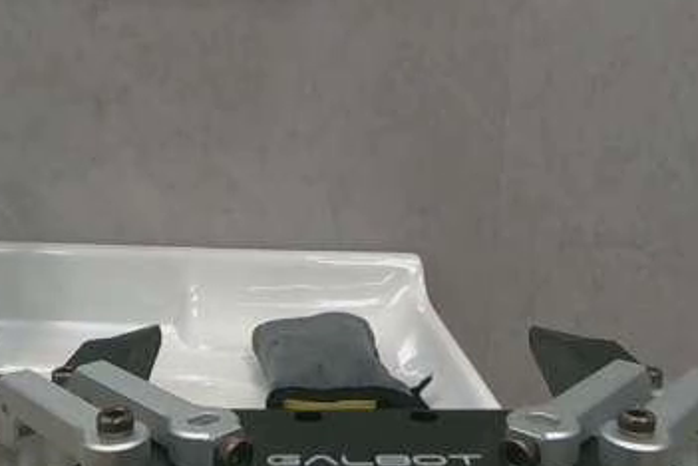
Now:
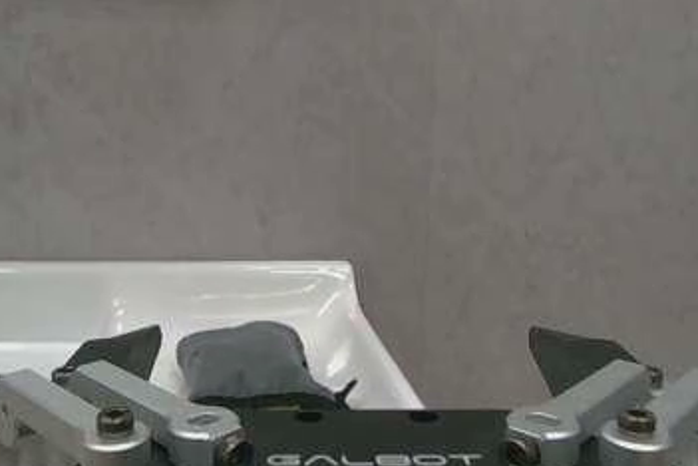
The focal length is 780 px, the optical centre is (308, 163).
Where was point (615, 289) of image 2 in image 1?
[683, 290]
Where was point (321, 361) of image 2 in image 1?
[391, 354]
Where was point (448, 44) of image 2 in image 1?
[524, 42]
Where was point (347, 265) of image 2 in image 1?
[416, 258]
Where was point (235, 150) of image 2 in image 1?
[310, 142]
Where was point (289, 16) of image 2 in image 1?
[366, 11]
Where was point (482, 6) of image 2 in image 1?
[559, 4]
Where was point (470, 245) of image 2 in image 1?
[538, 242]
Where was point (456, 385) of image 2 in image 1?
[519, 378]
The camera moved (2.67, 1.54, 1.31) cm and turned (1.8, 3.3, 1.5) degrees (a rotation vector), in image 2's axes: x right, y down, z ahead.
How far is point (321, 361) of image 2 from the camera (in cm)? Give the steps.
In image 1: (391, 354)
Lens distortion: small
With the camera's turn undone = (391, 354) rotated by (-1.8, -3.3, -1.5) degrees = (352, 378)
Parallax in x = 352 - 321 = 31 px
Pixels from centre = 352 - 308 = 44 px
Depth = (focal length * move right - pixels from centre * move ahead) / parallax = (780 * 2.67 - 44 * 1.31) / 31 = (2082.6 - 57.64) / 31 = 2024.96 / 31 = 65.3 cm
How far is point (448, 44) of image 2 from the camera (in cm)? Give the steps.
In image 1: (524, 42)
Lens distortion: small
With the camera's turn undone = (524, 42) rotated by (-1.8, -3.3, -1.5) degrees = (473, 64)
Parallax in x = 473 - 448 = 25 px
Pixels from centre = 473 - 308 = 165 px
Depth = (focal length * move right - pixels from centre * move ahead) / parallax = (780 * 2.67 - 165 * 1.31) / 25 = (2082.6 - 216.15) / 25 = 1866.45 / 25 = 74.7 cm
